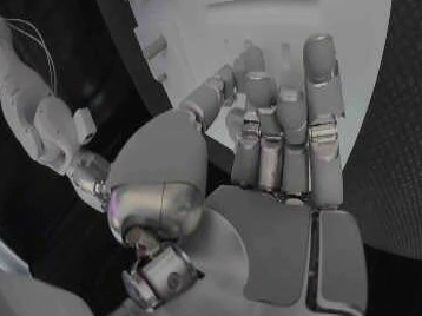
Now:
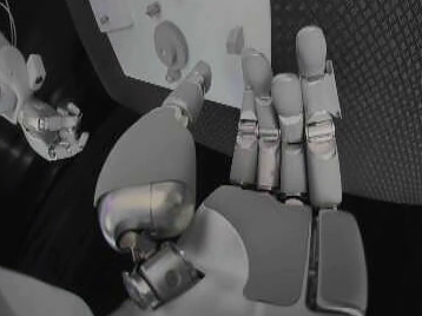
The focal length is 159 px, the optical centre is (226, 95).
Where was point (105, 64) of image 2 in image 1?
[152, 97]
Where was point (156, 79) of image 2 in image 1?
[216, 137]
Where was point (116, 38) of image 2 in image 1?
[171, 89]
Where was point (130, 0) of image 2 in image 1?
[196, 73]
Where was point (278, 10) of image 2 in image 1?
[359, 143]
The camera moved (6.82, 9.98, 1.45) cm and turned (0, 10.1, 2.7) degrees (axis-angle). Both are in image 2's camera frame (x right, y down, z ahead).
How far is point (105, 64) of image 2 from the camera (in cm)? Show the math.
Match in image 1: (152, 97)
Lens distortion: too large to triangulate
Depth ~ 43.0 cm
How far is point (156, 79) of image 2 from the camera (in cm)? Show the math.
Match in image 1: (216, 137)
Lens distortion: too large to triangulate
Depth ~ 31.0 cm
